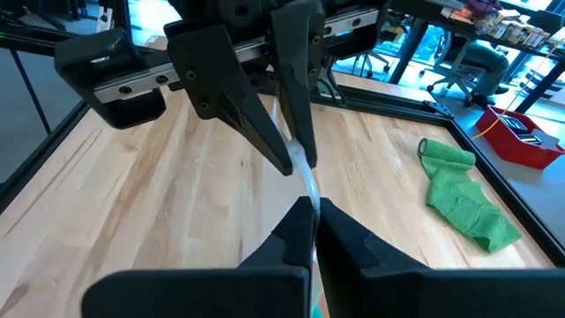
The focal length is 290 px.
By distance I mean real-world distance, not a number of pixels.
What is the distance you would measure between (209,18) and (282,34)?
36 millimetres

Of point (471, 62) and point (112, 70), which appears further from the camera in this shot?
point (471, 62)

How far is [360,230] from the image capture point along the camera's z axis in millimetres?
77

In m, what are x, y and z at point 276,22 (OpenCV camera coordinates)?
(-0.005, -0.066, 0.136)

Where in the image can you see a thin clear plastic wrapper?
[303, 175]

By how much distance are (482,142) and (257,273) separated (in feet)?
9.470

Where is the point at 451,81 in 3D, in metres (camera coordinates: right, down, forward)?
(1.612, -0.771, 2.807)

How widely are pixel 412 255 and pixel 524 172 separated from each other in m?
2.513

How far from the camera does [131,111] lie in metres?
0.168

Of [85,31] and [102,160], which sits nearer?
[102,160]

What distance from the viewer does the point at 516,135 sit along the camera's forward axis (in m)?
2.275

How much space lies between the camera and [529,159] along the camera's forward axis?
2255 mm

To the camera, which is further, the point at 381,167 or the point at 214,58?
the point at 381,167

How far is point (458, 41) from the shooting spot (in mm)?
2544

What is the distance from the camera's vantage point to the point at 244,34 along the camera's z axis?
151 millimetres

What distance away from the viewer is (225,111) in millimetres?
150

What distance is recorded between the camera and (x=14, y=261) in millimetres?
262

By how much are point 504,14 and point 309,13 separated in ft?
7.960
